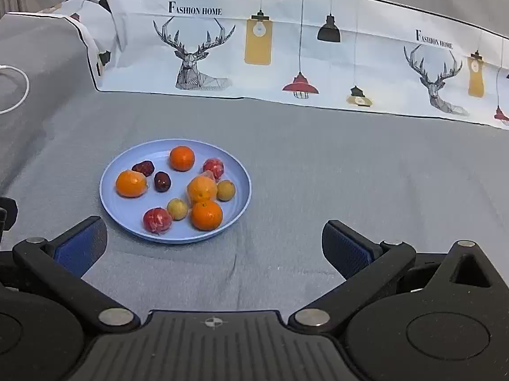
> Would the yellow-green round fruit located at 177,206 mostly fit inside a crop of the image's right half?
no
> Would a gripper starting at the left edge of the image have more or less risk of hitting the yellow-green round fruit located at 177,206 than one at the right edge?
more
